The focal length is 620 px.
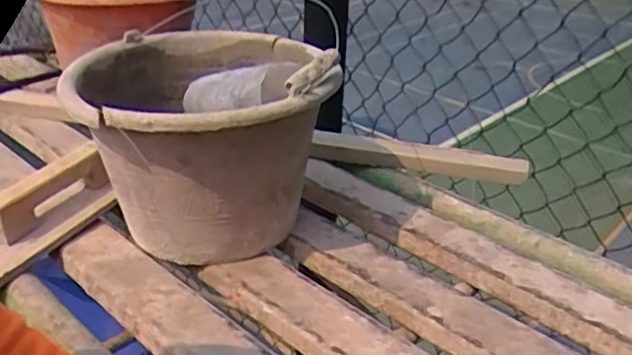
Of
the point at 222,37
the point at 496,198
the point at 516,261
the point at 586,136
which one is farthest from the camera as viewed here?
the point at 496,198

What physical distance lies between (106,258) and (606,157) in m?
0.76

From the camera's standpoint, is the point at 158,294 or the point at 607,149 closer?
the point at 158,294

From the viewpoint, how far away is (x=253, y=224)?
66.0 centimetres

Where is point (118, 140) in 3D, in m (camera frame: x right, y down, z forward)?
(-0.190, -0.036, 0.596)

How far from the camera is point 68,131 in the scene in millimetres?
988

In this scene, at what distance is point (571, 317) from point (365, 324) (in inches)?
8.19

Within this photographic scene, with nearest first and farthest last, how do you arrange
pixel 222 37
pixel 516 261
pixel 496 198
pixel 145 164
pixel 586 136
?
pixel 145 164, pixel 516 261, pixel 222 37, pixel 586 136, pixel 496 198

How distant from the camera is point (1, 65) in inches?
47.52

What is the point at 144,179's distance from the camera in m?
0.61

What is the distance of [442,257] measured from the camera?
71.2cm

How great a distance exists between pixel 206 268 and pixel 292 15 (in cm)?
76.0

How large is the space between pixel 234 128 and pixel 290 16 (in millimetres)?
796

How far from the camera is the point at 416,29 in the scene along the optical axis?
1.21m

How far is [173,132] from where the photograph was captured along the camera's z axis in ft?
1.86

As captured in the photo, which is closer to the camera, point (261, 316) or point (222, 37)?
point (261, 316)

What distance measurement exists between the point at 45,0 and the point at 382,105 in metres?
0.65

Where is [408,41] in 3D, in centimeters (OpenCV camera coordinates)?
(19.0, -28.0, 126.8)

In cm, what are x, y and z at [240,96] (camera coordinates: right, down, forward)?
(-8.4, -9.0, 68.8)

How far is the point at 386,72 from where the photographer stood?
127.8 cm

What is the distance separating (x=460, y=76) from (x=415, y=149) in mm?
337

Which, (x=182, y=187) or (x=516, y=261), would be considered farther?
(x=516, y=261)

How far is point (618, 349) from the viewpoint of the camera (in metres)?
0.58
